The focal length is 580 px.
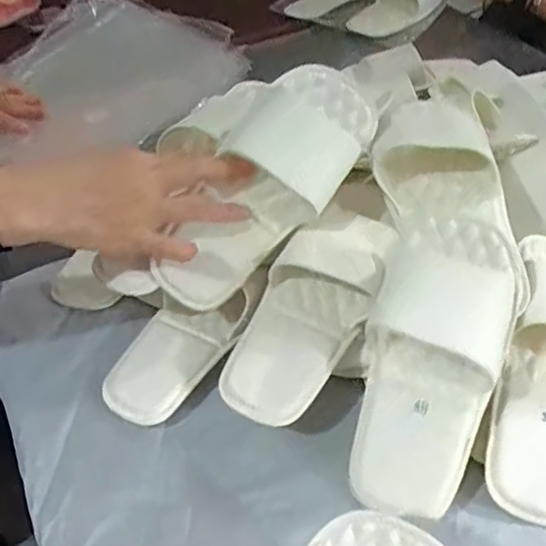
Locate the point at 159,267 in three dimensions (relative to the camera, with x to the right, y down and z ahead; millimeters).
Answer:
(-94, -4, 483)

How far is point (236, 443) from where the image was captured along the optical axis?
47.9cm

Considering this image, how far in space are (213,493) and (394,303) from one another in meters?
0.203

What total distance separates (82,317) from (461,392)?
14.42 inches

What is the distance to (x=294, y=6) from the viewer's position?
113.6cm

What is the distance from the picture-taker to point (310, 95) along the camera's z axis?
0.481 meters

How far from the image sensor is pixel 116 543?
0.427 metres

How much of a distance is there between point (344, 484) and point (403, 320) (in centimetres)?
13.4

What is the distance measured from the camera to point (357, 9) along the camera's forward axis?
1.122m

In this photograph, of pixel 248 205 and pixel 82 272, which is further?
pixel 82 272

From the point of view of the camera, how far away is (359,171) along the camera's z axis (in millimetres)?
507

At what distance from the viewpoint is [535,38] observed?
3.920ft

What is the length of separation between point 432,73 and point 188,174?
58.2cm

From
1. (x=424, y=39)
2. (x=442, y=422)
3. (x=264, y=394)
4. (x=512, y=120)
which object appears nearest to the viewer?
(x=442, y=422)

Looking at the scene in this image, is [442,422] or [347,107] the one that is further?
[347,107]

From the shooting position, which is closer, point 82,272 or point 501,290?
point 501,290

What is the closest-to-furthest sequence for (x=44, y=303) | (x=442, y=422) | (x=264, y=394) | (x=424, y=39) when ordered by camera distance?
(x=442, y=422)
(x=264, y=394)
(x=44, y=303)
(x=424, y=39)

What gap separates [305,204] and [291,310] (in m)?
0.094

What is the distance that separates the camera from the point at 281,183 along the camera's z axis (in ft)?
1.634

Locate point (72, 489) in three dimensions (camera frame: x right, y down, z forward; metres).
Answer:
(-0.159, 0.171, 0.459)

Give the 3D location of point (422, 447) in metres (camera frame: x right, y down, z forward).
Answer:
(0.110, 0.128, 0.427)

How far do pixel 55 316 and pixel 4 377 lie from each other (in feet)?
0.249

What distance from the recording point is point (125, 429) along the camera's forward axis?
489 millimetres
